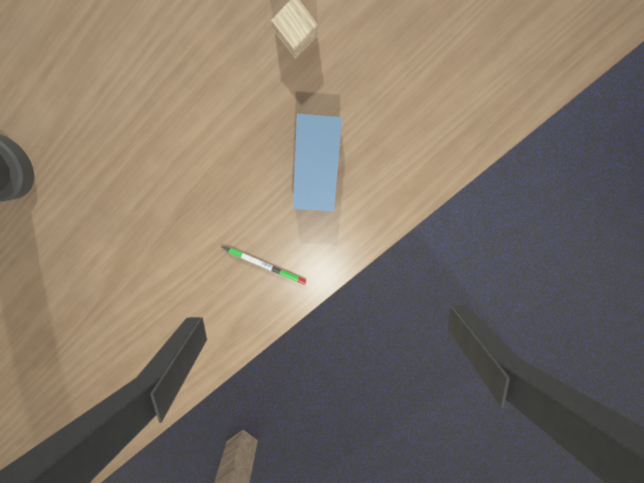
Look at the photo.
**Question:** When you look at this photo, can you tell me which of the two, the block at 316,162 or the pen at 265,265, is positioned farther away from the camera that took it?
**Answer:** The pen.

**Question:** Give me the depth of the surface at 119,368. In centimeters, please. Round it.
**Answer:** 51 centimetres.

**Question:** How far from the camera would you say the surface at 6,254 is in centimeters? Round it.
**Answer:** 44 centimetres.

**Question:** Identify whichever of the surface at 67,84 and the surface at 595,275 lies farther from the camera.
**Answer:** The surface at 595,275.

**Question:** i need the depth for the surface at 104,358
In centimeters, please. Round it.
**Answer:** 51 centimetres.

**Question:** which is deeper the surface at 266,306 or the surface at 614,212
**Answer:** The surface at 614,212.

**Question:** If I drew a straight line from the pen at 265,265 to the block at 316,162, how long would it be in centimeters? Round it.
**Answer:** 17 centimetres.

